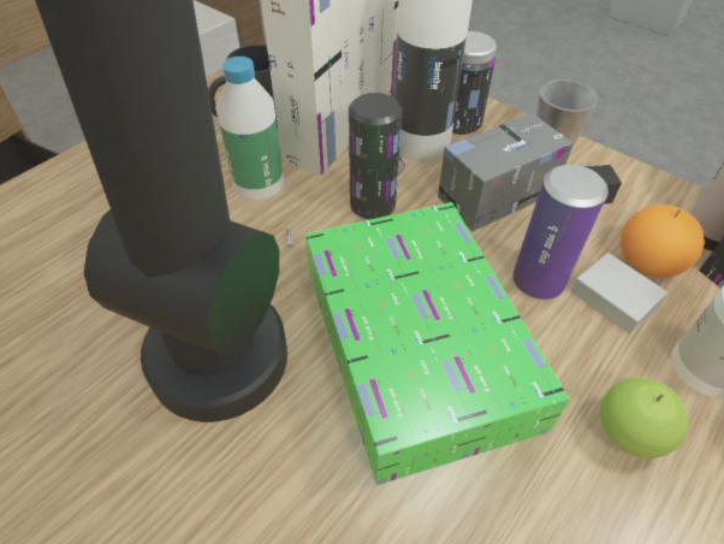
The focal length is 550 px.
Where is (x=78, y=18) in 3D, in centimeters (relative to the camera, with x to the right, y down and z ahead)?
(-12.7, -11.3, 24.6)

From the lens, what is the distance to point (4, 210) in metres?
0.635

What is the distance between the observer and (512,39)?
2.646 m

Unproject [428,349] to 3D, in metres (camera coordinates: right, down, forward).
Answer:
(0.054, 0.062, 0.447)

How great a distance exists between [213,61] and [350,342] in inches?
71.70

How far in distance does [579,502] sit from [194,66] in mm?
408

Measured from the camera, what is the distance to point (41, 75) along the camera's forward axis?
95.50 inches

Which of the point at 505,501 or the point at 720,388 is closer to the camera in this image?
the point at 505,501

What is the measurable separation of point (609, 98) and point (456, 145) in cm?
205.4

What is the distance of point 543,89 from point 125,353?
1.789 feet

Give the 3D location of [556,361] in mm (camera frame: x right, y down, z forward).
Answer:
(178, 82, 510)

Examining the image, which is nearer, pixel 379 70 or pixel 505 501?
pixel 505 501

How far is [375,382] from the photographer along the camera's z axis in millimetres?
428

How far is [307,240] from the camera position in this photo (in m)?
0.525

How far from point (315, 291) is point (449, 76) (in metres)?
0.280

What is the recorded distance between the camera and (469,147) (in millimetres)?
594

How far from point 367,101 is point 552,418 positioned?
33.4 cm

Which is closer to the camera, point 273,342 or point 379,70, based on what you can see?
point 273,342

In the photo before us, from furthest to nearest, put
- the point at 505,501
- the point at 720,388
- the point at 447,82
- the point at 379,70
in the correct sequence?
the point at 379,70
the point at 447,82
the point at 720,388
the point at 505,501

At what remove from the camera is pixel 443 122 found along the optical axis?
0.654 m

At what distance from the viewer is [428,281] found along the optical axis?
1.617 feet

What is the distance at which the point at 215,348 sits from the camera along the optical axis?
1.248 ft

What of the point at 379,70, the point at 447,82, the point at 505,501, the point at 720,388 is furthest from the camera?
the point at 379,70
